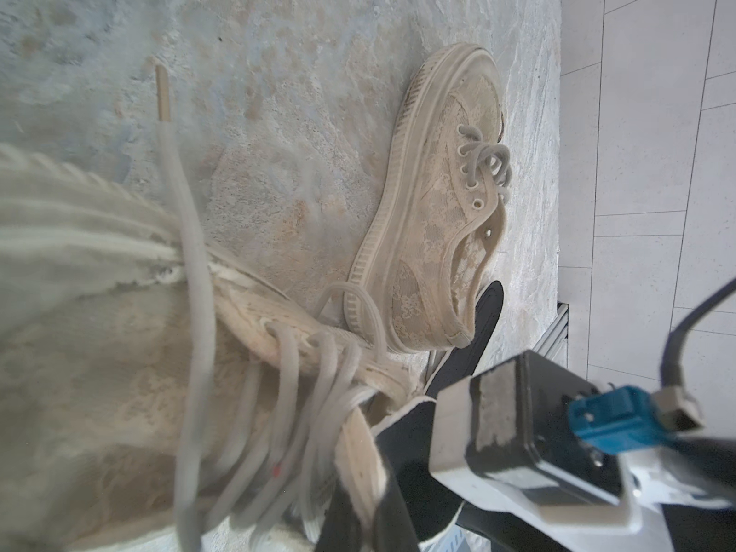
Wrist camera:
- Report the depth value at the shoe at column 435, row 231.
A: 20 cm
B: 9 cm
- A
- I'm curious how wide the shoe at column 435, row 231 is.
A: 15 cm
B: 9 cm
- B
- Give an estimate of the overall length of the shoe at column 435, row 231.
A: 23 cm
B: 42 cm
- A
